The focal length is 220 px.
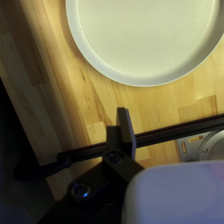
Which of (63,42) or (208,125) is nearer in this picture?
(63,42)

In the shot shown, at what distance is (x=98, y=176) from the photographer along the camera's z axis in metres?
0.099

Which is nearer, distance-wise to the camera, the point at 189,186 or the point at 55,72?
the point at 189,186

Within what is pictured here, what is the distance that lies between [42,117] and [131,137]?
333mm

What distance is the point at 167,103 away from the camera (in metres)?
0.410

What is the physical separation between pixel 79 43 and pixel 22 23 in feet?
0.329

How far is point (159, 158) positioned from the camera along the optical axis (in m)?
0.451

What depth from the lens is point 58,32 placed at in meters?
0.363

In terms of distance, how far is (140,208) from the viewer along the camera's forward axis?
0.066 m

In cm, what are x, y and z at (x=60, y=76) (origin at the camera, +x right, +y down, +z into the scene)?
(-9.2, -6.3, 38.8)

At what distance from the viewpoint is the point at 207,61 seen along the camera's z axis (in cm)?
38.6

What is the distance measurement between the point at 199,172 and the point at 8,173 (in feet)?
1.591

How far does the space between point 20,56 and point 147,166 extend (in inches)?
12.62

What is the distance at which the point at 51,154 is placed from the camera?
17.37 inches

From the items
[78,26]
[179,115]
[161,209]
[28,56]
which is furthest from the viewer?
[179,115]

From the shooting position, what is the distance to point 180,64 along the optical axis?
1.247ft

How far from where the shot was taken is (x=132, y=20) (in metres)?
0.358

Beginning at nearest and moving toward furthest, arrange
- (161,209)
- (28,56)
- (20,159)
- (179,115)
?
(161,209) → (28,56) → (179,115) → (20,159)

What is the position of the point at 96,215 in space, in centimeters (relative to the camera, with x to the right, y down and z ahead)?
(-0.7, 4.6, 9.7)

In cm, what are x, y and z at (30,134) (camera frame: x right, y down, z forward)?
(-16.2, 4.5, 42.6)

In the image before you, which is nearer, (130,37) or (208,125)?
(130,37)

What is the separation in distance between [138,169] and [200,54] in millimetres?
325
